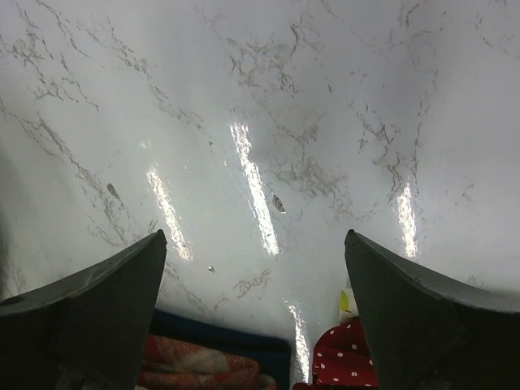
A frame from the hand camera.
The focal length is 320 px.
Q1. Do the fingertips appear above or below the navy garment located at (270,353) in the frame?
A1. Above

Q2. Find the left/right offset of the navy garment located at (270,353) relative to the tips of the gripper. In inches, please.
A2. Right by 0.4 inches

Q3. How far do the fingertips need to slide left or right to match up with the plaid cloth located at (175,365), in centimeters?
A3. Left by 6.1 centimeters

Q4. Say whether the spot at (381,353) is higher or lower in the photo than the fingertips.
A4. Lower

